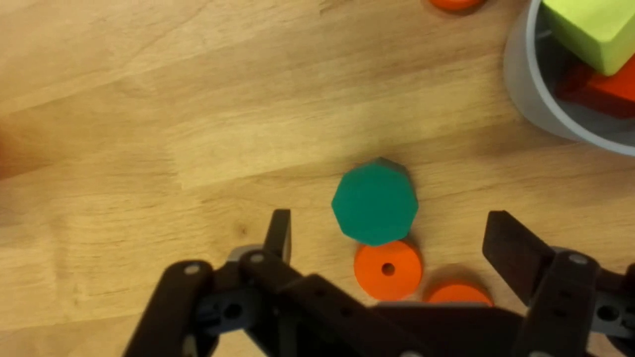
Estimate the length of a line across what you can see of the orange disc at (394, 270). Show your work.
Actual size ~ 3.6 cm
Endpoints: (355, 276), (423, 266)
Size in pixels = sqrt((423 - 355)**2 + (276 - 266)**2) = 69 px
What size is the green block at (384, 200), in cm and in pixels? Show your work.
Actual size ~ 3.8 cm
Endpoints: (337, 220), (413, 188)
Size in pixels = sqrt((413 - 337)**2 + (220 - 188)**2) = 82 px
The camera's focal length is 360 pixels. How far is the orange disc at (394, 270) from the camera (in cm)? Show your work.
Depth = focal length * actual size / size in pixels = 360 * 3.6 / 69 = 18.8 cm
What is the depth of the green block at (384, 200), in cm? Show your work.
Depth = focal length * actual size / size in pixels = 360 * 3.8 / 82 = 16.7 cm
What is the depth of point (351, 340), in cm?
7.4
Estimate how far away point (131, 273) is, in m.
0.246
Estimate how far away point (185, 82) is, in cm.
22.1
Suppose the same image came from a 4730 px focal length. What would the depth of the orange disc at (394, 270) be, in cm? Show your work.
Depth = focal length * actual size / size in pixels = 4730 * 3.6 / 69 = 246.8 cm
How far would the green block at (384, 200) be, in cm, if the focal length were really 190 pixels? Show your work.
Depth = focal length * actual size / size in pixels = 190 * 3.8 / 82 = 8.8 cm
